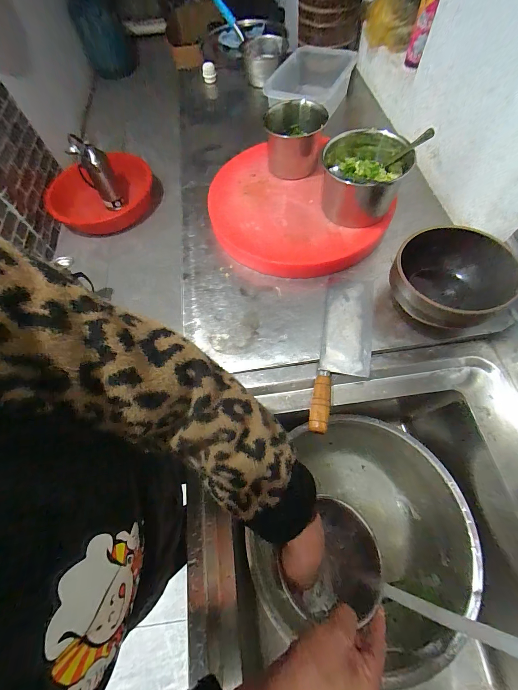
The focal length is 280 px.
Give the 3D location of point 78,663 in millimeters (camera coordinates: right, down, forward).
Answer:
(-108, 189, 166)

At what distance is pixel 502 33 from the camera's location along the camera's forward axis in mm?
440

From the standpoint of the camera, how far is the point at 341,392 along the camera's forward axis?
18.97 inches

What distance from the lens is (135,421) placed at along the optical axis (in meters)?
0.20

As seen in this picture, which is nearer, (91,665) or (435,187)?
(91,665)

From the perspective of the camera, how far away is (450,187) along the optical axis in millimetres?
571

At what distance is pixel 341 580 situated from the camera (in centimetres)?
36.9

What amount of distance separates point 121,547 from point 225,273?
493mm

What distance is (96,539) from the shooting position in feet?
0.60

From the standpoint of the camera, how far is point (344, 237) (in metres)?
0.55

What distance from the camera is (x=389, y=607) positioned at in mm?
476

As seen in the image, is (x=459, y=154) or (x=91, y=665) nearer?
(x=91, y=665)

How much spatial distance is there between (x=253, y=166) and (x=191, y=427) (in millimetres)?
628

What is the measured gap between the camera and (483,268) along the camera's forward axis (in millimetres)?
460

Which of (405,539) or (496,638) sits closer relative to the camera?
(496,638)

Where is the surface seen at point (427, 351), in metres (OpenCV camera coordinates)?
(0.303, 0.013, 0.500)

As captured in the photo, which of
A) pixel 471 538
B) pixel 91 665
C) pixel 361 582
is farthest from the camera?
pixel 471 538

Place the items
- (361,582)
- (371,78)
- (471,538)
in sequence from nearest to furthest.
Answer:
(361,582) → (471,538) → (371,78)

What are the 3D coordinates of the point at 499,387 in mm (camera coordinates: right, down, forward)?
(402, 71, 466)

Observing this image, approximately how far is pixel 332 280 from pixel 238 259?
20.1 cm

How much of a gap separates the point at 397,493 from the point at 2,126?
2604 millimetres

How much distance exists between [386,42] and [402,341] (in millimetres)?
799

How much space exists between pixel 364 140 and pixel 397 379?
459 millimetres
